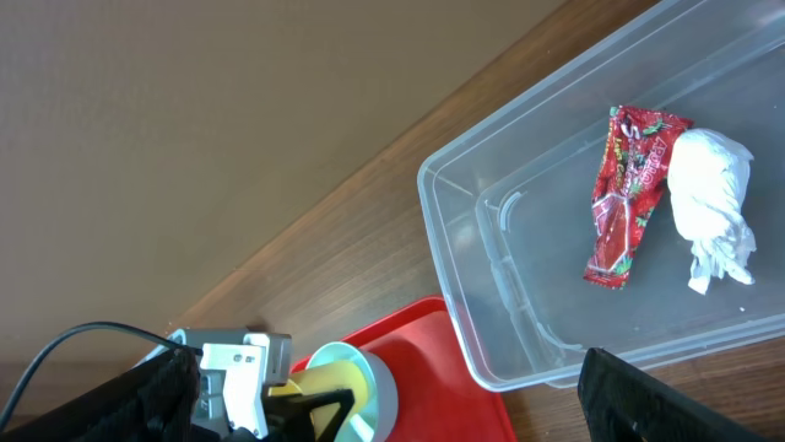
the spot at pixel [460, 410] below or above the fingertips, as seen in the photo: below
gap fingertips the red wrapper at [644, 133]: 0.286 m
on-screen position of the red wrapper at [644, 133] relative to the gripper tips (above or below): above
